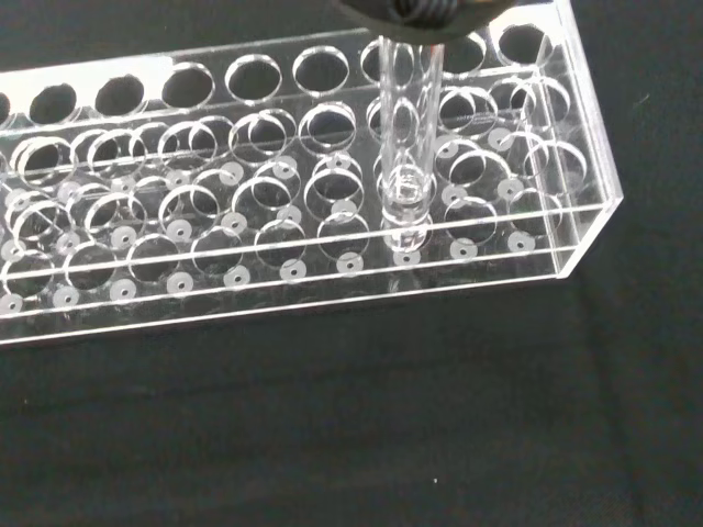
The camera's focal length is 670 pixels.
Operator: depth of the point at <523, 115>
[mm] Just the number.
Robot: 288
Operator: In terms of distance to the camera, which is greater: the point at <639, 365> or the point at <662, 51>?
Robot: point at <662, 51>
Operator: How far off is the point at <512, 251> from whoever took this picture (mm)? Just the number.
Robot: 280
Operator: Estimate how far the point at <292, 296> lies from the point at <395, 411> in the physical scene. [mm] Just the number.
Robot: 64
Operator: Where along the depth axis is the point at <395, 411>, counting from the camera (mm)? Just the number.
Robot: 264
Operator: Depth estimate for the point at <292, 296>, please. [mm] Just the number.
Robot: 282
